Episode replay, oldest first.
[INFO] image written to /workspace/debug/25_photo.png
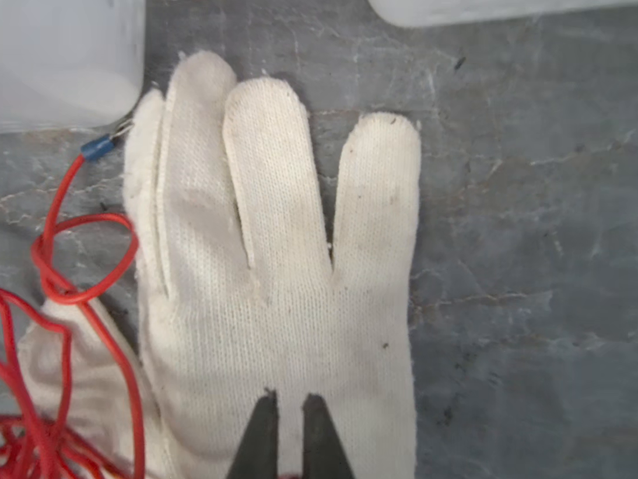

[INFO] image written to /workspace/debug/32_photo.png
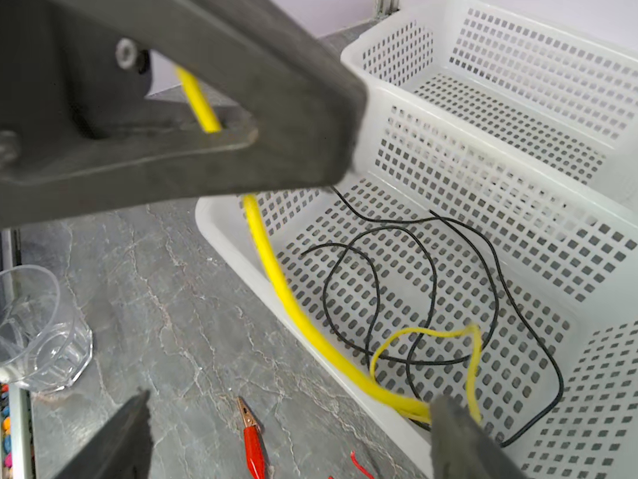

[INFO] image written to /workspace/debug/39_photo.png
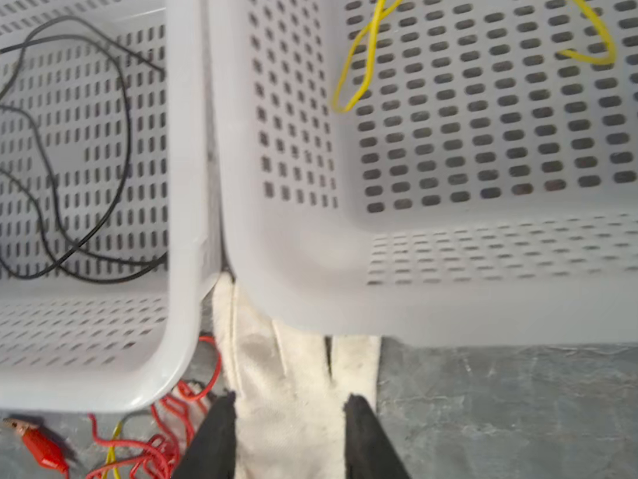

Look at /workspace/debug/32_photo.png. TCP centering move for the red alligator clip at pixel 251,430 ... 2.8 cm left, 22.7 cm down.
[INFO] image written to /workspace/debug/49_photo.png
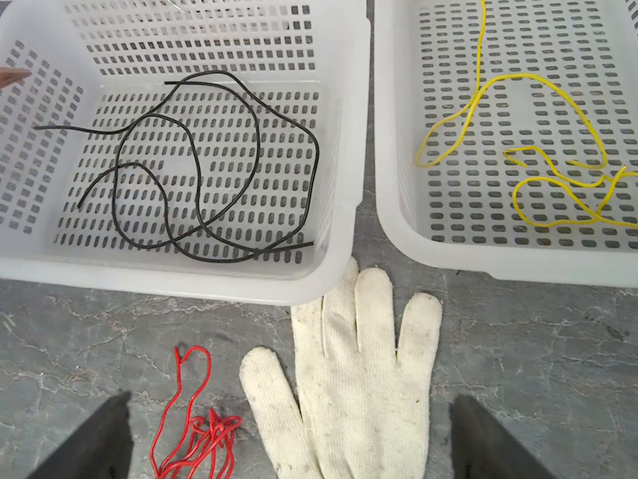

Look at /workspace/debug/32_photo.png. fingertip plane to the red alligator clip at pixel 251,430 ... 15.0 cm.
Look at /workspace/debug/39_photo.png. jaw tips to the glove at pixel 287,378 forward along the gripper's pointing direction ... 10.3 cm.
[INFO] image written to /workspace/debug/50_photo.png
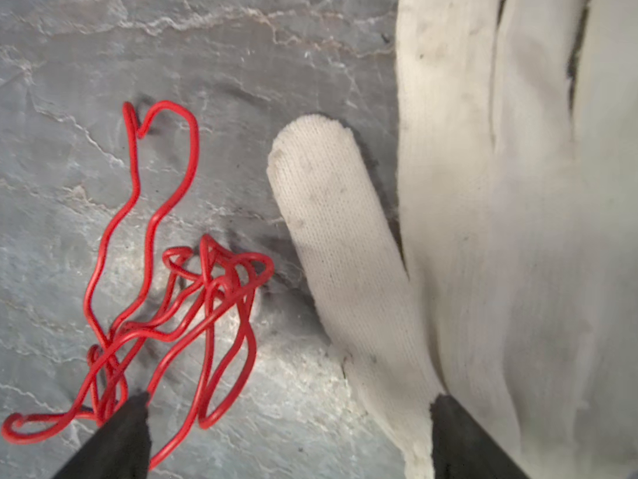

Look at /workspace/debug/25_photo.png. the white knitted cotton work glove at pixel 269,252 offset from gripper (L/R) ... 0.5 cm left.
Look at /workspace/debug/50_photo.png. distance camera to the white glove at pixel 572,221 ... 11.5 cm.
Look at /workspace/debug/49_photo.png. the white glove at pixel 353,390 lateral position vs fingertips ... 5.0 cm right.
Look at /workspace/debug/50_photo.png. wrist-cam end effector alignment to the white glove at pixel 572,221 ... 8.5 cm right, 2.9 cm up.
